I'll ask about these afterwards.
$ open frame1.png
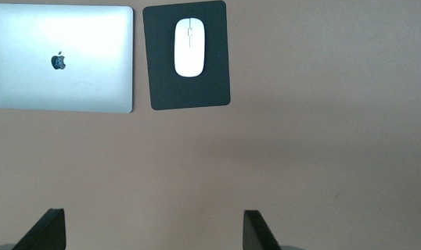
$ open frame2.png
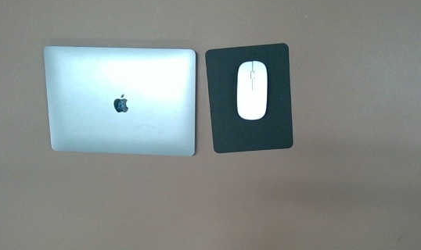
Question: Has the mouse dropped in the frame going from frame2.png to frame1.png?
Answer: no

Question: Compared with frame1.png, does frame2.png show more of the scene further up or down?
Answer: up

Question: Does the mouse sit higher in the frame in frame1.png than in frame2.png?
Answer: yes

